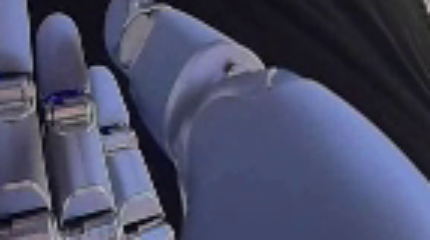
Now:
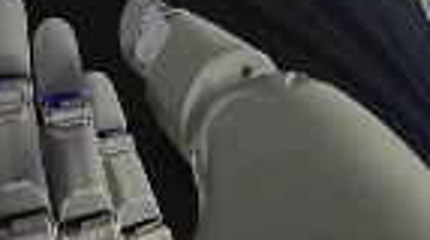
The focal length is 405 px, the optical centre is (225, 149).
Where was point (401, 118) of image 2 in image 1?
[392, 99]
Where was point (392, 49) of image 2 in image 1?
[386, 30]
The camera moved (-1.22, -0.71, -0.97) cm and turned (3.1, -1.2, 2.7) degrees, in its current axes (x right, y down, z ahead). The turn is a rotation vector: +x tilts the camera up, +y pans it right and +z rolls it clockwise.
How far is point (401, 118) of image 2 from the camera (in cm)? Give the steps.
Match in image 1: (392, 99)
Lens distortion: too large to triangulate
Depth by eye ~ 113.9 cm
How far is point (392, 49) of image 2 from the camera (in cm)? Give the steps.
Match in image 1: (386, 30)
Lens distortion: too large to triangulate
Depth by eye ~ 133.0 cm
